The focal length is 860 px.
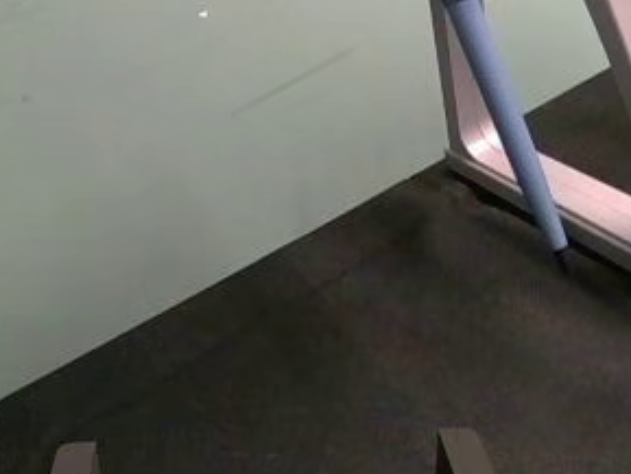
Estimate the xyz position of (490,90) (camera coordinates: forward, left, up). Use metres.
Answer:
(0.259, -0.052, 0.044)

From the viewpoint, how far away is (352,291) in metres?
0.40

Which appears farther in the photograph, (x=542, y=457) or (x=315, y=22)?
(x=315, y=22)

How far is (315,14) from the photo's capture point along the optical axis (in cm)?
72.7

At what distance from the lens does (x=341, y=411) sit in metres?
0.34

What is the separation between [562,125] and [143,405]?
9.38 inches

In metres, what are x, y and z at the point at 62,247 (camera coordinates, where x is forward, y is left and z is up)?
(0.709, 0.212, -0.009)

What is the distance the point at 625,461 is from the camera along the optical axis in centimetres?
28.9

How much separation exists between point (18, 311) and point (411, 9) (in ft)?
1.42

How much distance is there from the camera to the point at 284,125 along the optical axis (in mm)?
758

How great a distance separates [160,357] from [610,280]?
20.0 centimetres

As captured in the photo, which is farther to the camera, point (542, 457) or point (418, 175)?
point (418, 175)

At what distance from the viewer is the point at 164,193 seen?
733 mm

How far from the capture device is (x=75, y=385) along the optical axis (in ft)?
1.36

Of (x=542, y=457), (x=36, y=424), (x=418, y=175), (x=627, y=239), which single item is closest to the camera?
(x=542, y=457)

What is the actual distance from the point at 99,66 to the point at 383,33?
0.846 ft

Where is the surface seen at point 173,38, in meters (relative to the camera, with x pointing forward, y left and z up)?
(0.680, 0.115, 0.161)

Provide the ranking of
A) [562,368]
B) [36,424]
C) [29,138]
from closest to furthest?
[562,368], [36,424], [29,138]

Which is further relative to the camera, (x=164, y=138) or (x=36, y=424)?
(x=164, y=138)

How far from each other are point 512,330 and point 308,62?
0.45 meters

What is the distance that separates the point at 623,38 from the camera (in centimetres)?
28.3

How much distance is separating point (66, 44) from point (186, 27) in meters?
0.10

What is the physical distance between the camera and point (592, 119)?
429 millimetres
